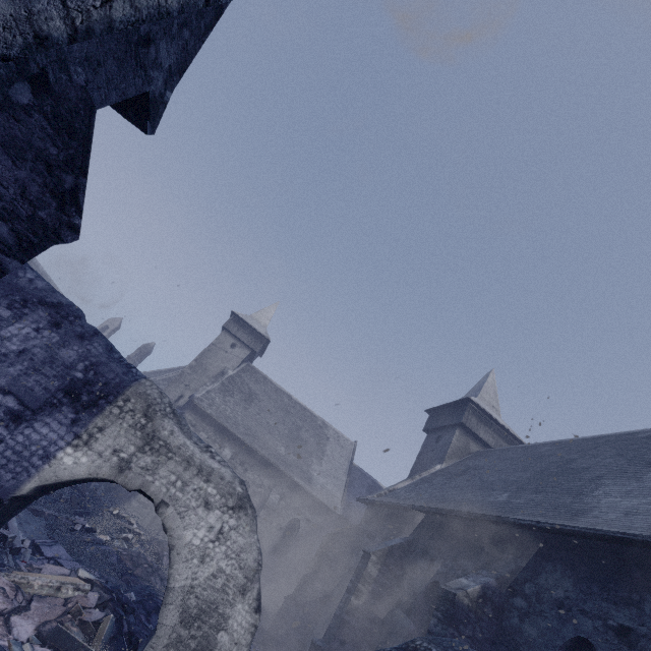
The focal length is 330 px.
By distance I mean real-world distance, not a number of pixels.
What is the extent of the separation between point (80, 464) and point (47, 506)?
9.19 meters

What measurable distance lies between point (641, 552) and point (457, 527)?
507cm

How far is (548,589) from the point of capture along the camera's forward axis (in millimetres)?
6941

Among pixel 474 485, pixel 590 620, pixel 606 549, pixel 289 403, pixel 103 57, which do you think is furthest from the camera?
pixel 289 403

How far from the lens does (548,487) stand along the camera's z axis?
387 inches

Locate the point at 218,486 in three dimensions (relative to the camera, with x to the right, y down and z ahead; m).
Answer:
(-1.82, 2.73, 5.51)

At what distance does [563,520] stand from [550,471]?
4.37 m

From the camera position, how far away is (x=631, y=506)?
7184mm

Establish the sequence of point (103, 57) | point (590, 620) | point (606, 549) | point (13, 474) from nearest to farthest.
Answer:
1. point (103, 57)
2. point (13, 474)
3. point (590, 620)
4. point (606, 549)

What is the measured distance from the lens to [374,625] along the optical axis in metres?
10.2

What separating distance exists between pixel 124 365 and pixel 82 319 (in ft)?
4.06

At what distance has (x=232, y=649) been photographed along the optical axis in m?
4.59

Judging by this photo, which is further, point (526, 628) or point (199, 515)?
point (526, 628)

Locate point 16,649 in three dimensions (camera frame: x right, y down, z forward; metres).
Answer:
(-5.23, 5.49, 5.51)

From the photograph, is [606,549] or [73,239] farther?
[606,549]

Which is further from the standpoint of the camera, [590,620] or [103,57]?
[590,620]

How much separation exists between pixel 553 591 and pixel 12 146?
11.7 metres

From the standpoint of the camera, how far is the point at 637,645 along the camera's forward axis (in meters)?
5.30

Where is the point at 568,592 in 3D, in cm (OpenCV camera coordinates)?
(493, 542, 661)

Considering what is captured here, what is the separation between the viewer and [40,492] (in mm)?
5117

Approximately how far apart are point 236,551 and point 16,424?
4.05m

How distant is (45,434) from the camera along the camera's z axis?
524 cm

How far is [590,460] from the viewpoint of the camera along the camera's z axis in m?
10.8
